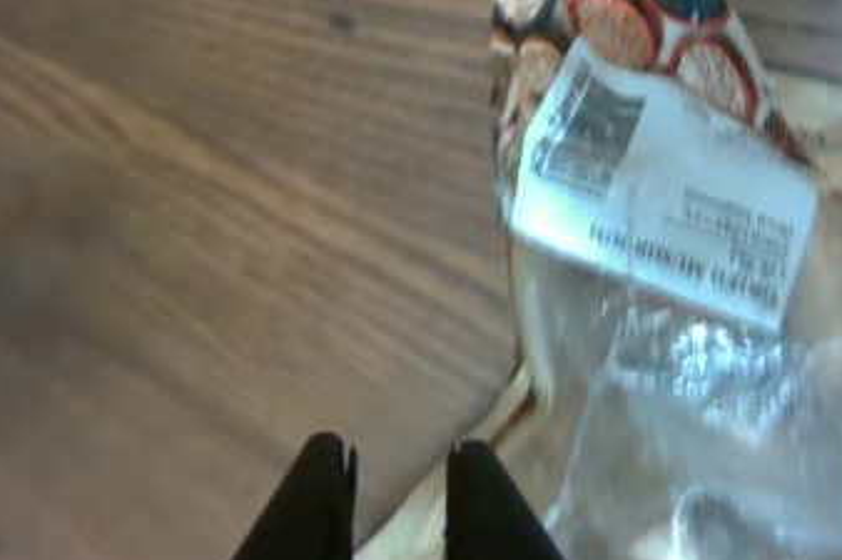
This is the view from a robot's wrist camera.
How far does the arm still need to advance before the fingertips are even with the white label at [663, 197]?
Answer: Roughly 5.2 cm.
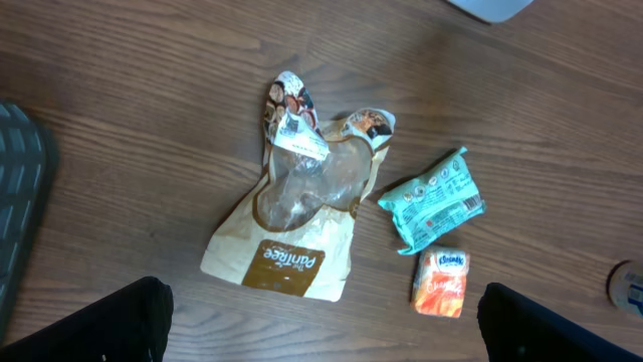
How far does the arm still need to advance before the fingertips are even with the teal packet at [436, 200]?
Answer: Roughly 23.6 cm.
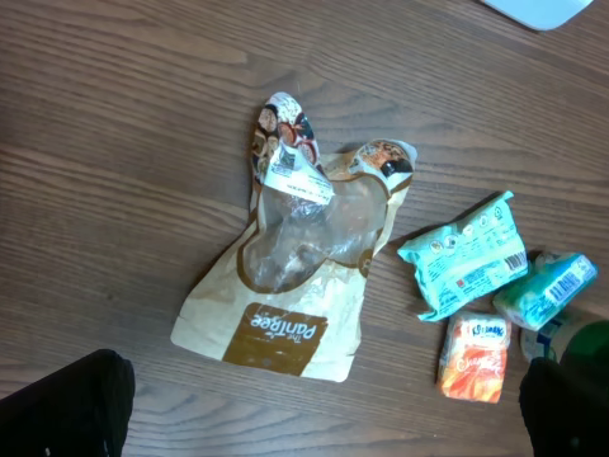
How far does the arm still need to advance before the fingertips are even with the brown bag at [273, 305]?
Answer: Roughly 18.5 cm.
